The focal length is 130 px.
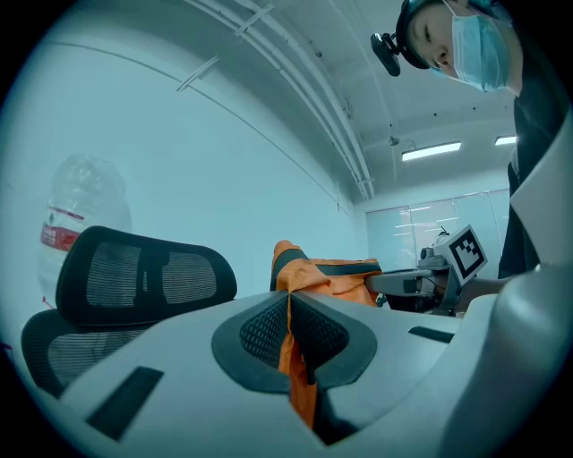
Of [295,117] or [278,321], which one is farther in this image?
[295,117]

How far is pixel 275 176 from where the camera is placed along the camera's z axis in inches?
44.68

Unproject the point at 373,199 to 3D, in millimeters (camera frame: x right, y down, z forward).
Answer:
(2269, -742, 3154)

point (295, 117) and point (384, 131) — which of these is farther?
point (384, 131)

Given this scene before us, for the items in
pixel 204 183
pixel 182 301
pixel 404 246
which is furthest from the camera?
pixel 404 246

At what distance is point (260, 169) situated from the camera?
101.5 centimetres

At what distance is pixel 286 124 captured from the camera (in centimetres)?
137.8

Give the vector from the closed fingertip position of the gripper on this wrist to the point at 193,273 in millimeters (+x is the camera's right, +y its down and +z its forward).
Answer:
(-235, 59, 173)

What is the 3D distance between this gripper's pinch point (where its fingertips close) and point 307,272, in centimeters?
1.8

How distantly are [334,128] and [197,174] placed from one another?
1.708 metres

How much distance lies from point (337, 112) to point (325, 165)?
915 millimetres

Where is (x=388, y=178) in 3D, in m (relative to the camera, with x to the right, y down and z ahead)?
(2.657, -1.289, 2.965)

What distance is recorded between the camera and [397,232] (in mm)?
2750

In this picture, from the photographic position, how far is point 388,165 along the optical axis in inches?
109.95

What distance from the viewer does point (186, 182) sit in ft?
1.953

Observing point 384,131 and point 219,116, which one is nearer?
point 219,116

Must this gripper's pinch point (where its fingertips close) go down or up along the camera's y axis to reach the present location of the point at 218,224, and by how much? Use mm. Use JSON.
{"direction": "up", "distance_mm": 67}

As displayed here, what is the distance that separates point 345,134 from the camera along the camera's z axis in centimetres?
158.4

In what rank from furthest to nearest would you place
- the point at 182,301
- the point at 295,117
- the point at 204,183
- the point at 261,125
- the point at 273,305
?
the point at 295,117 > the point at 261,125 > the point at 204,183 > the point at 182,301 > the point at 273,305

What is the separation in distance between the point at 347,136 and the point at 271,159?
4.173 ft

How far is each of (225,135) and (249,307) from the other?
3.465 ft

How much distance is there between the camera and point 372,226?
10.257 feet

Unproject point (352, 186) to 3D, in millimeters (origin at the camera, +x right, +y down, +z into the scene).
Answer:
(1743, -1093, 3331)

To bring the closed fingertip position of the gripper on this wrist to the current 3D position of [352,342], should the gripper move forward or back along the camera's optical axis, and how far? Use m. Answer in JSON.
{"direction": "back", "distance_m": 0.064}

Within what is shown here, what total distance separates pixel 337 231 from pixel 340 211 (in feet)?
1.514

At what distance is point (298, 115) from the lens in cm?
165.5

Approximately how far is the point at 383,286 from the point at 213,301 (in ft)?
1.204
